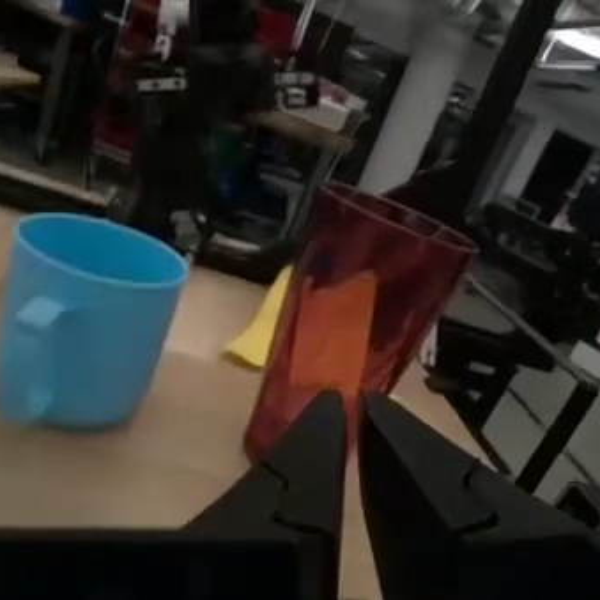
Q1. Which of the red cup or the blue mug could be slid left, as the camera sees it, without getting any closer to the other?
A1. The blue mug

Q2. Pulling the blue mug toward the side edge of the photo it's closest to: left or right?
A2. Left

